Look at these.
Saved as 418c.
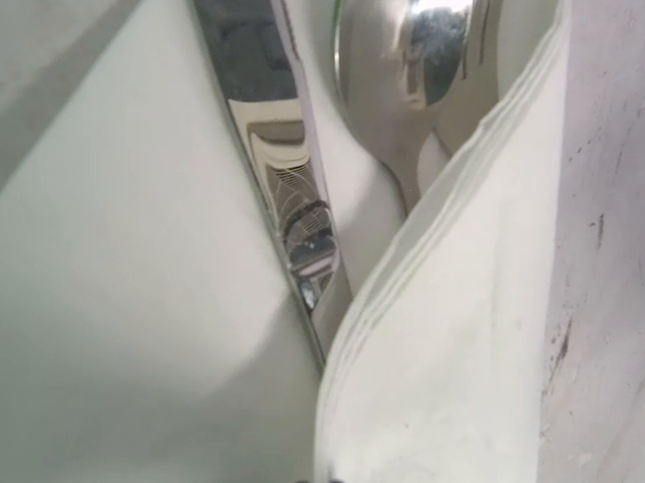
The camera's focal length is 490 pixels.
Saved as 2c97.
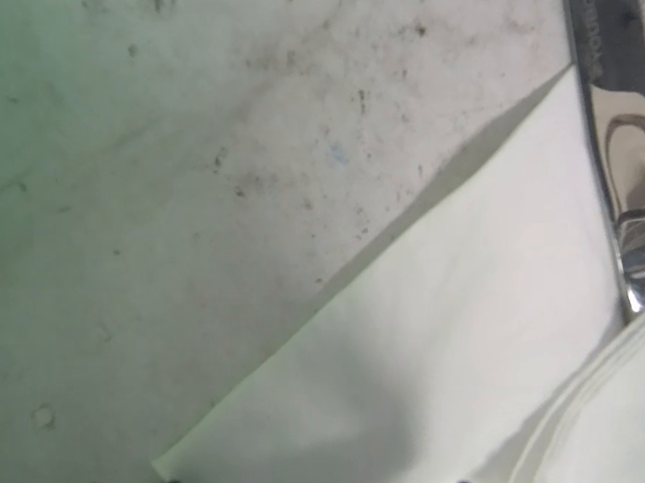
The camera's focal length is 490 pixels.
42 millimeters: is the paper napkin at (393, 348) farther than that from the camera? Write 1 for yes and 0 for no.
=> 1
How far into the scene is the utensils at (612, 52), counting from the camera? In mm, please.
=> Roughly 105 millimeters
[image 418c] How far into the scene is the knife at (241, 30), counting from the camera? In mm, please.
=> Roughly 80 millimeters
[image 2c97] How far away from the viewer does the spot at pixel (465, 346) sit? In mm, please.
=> Roughly 109 millimeters
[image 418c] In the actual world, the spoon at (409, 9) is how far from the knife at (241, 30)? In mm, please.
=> Roughly 30 millimeters
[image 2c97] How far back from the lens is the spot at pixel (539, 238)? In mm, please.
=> Roughly 109 millimeters
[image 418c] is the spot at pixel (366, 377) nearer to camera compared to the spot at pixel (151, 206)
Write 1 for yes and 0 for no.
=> 0
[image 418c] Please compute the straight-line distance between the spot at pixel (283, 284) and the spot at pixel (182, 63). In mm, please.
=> Roughly 42 millimeters
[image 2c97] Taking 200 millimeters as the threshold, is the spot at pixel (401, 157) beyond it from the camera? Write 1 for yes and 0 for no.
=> 0
